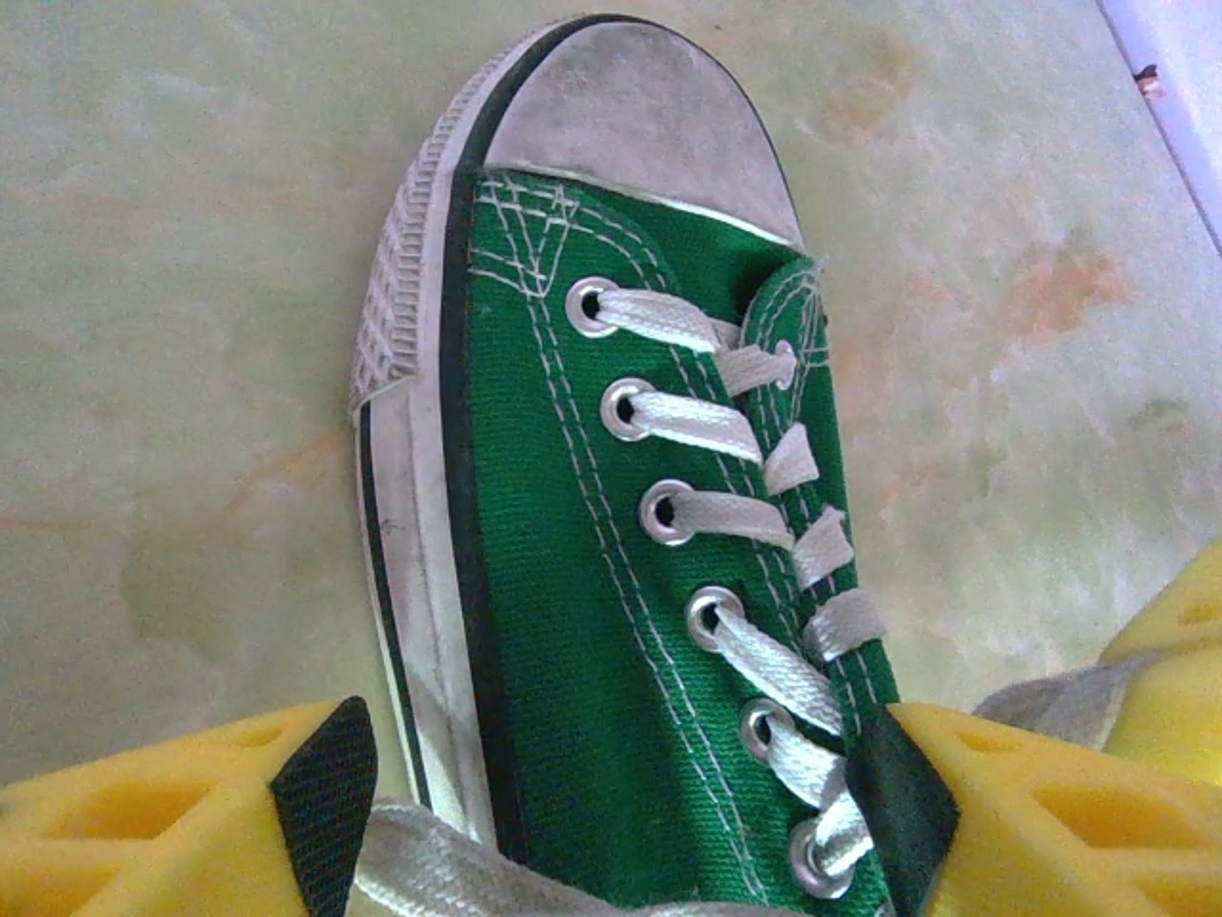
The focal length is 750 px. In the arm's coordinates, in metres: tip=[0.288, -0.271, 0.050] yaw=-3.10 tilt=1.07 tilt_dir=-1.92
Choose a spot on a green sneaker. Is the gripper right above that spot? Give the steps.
Green sneaker: pixel (631, 631)
Where the gripper would land: (591, 698)
Error right in the image: about 0.006 m
Error up in the image: about 0.010 m
Image right, in the arm's axes = (cos(yaw), sin(yaw)) = (cos(-3.10), sin(-3.10)) = (-0.999, -0.042)
Image up, in the arm's axes = (-sin(yaw), cos(yaw)) = (0.042, -0.999)
Move = error right * image right + error up * image up = 0.006 * (-0.999, -0.042) + 0.010 * (0.042, -0.999) = (-0.006, -0.010) m
Target = tip + move = (0.288, -0.271) + (-0.006, -0.010) = (0.282, -0.281) m
Distance to move = sqrt((-0.006)^2 + (-0.010)^2) = 0.012 m
Lined up (within 0.02 m)? 0.012 < 0.02, so yes
